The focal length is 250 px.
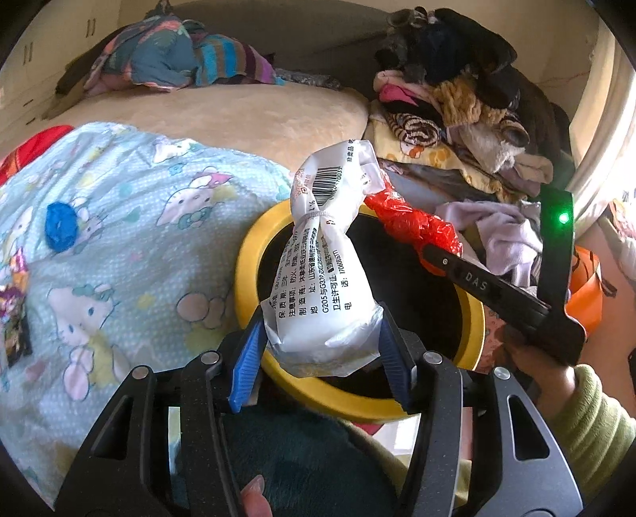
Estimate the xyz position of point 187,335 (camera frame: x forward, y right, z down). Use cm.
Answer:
(17.1, -10.6, 6.7)

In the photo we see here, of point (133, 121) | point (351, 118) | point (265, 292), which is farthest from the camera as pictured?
point (351, 118)

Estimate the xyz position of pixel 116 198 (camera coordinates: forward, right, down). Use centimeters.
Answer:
(23.3, -26.4, -7.2)

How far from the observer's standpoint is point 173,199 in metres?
0.26

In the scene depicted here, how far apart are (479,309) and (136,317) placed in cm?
34.2

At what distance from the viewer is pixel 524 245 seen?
50.4 cm

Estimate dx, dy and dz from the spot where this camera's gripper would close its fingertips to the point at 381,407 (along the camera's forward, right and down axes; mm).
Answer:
(17, 46, 76)

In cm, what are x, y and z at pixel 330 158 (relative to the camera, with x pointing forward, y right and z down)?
(15.7, 0.9, -6.4)

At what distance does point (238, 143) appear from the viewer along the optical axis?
1.386ft

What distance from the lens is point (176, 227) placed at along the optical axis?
0.788ft

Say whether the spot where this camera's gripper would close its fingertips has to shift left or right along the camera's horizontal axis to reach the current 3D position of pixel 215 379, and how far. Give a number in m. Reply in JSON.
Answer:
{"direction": "left", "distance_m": 0.033}

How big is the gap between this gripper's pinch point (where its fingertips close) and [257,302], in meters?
0.07

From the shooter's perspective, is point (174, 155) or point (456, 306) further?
point (174, 155)

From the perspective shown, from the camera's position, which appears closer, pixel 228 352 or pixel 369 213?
pixel 228 352

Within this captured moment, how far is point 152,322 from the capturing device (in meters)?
0.16

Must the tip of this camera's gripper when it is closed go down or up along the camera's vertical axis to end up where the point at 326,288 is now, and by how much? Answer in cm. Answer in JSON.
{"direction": "up", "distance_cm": 1.9}

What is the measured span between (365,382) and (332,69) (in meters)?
1.50

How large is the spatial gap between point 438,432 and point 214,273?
0.698 ft

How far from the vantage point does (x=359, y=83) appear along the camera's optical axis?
1.15 m

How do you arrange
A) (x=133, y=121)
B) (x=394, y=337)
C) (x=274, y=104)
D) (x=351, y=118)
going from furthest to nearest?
(x=351, y=118)
(x=274, y=104)
(x=133, y=121)
(x=394, y=337)

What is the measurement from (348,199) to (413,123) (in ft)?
2.73

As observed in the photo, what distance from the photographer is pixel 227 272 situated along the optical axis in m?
0.22

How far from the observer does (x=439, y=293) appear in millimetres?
283

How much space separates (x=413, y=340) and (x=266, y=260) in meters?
0.18

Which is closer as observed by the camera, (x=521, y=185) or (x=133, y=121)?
(x=133, y=121)

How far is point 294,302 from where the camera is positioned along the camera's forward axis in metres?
0.11

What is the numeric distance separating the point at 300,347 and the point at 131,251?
223 mm
